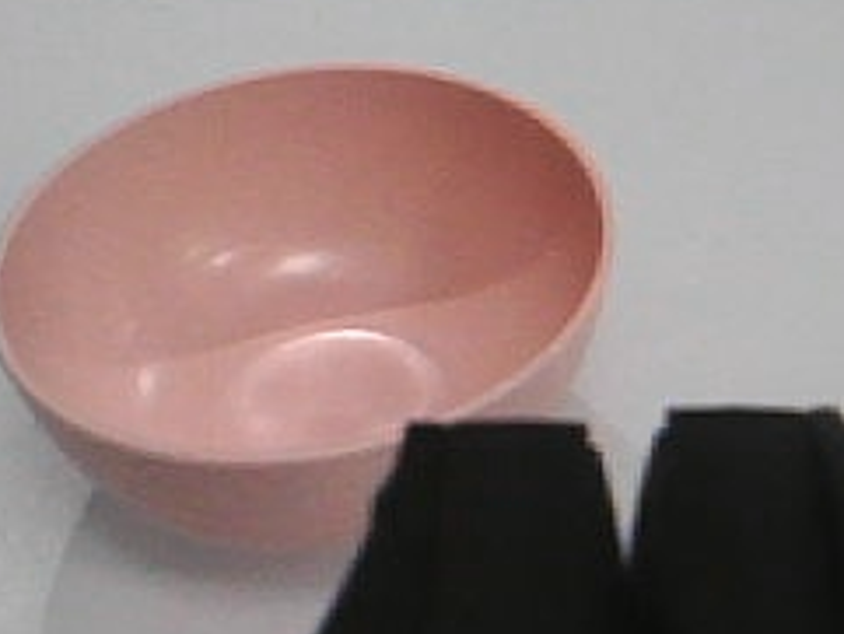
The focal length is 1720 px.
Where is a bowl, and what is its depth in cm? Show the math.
Position in the image: (295, 264)
Opposite edges: (62, 446), (548, 122)
Apparent size = sqrt((548 - 62)^2 + (446 - 122)^2) = 584 px
Real size: about 13.0 cm
Distance = focal length * real size / apparent size = 1720 * 13.0 / 584 = 38.3 cm
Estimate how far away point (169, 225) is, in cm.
41.1
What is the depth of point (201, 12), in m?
0.564
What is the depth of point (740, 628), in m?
0.096
